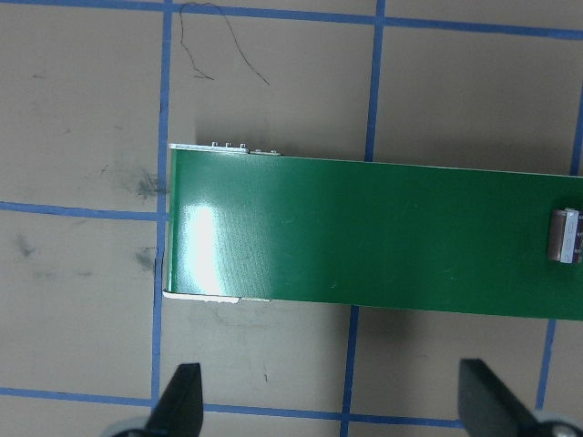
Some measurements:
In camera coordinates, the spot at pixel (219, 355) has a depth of 52.4 centimetres.
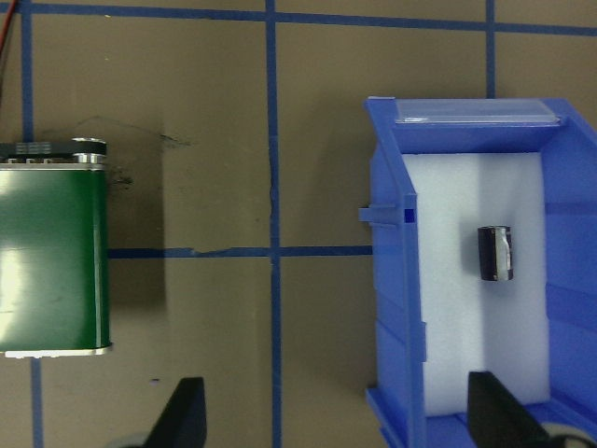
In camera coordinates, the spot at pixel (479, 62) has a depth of 46.2 centimetres.
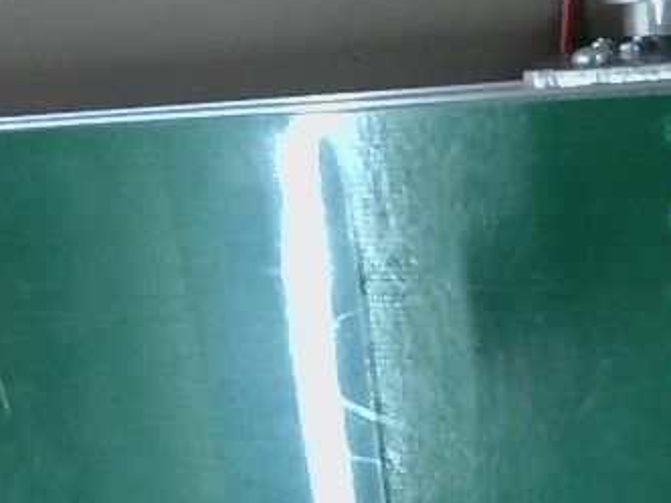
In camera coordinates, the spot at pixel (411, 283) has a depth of 18.9 centimetres.
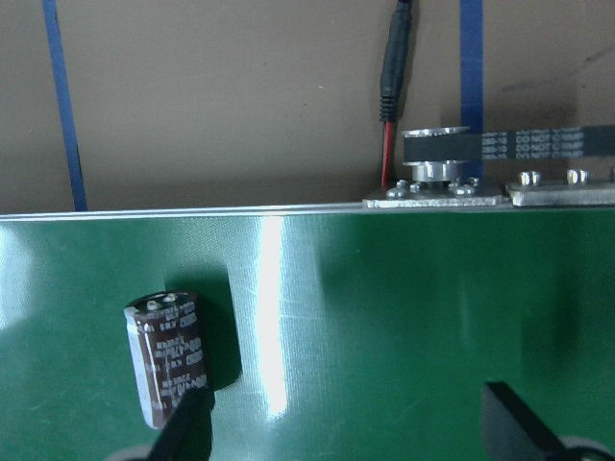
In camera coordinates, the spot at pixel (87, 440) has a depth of 23.8 centimetres.
